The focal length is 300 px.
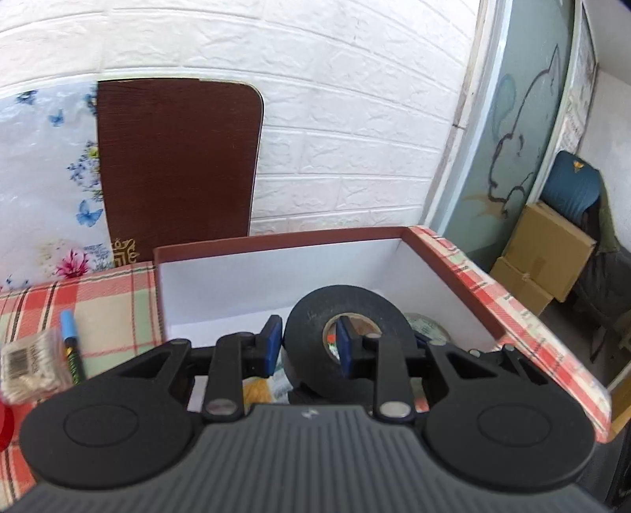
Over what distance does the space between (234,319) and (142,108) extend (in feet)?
0.826

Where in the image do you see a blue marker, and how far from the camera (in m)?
[71,339], 0.208 m

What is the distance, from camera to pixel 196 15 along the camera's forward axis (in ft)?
0.764

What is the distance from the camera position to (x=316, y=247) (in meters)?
0.290

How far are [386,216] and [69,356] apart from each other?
0.602m

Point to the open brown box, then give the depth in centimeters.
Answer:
(276, 241), 26.5 centimeters

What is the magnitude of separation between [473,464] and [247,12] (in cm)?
40.9

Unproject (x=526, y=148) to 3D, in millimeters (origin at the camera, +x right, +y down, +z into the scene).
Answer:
(820, -397, 825)

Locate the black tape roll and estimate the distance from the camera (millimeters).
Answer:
[305, 335], 130 millimeters

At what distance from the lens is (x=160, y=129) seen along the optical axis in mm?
278

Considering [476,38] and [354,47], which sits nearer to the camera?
[354,47]

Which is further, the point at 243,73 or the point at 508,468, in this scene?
the point at 243,73

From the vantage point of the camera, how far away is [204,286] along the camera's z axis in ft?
0.839

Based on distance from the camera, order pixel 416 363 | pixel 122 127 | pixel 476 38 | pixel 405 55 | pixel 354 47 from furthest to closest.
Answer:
1. pixel 476 38
2. pixel 405 55
3. pixel 354 47
4. pixel 122 127
5. pixel 416 363

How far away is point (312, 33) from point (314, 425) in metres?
0.422

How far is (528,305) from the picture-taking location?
3.106 ft

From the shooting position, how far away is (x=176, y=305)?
0.835ft

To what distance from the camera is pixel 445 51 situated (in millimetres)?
436

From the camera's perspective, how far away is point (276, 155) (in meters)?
0.403

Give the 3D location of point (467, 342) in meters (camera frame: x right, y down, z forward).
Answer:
(0.163, 0.090, 0.259)
